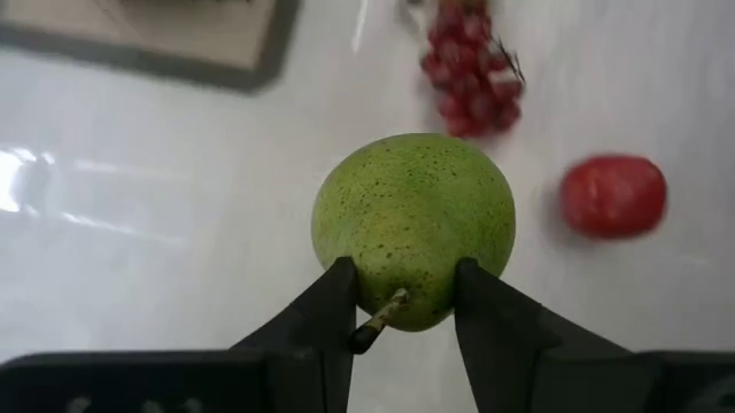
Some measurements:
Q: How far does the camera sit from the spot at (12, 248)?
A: The spot at (12, 248) sits about 29.6 cm away.
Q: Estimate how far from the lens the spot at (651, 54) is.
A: About 31.3 cm from the camera.
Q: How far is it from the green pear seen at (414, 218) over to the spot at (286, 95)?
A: My estimate is 24.3 cm.
